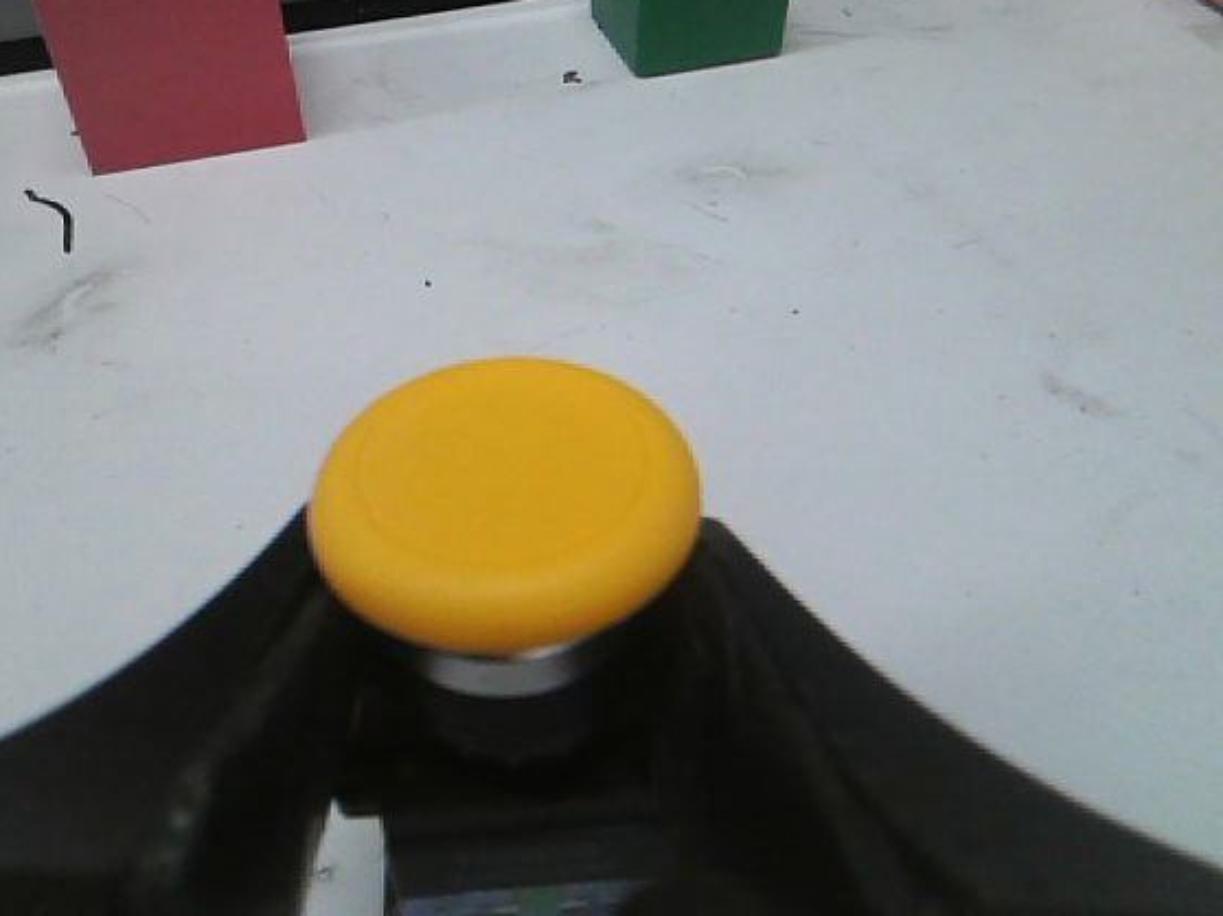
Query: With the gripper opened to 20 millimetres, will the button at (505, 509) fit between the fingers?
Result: no
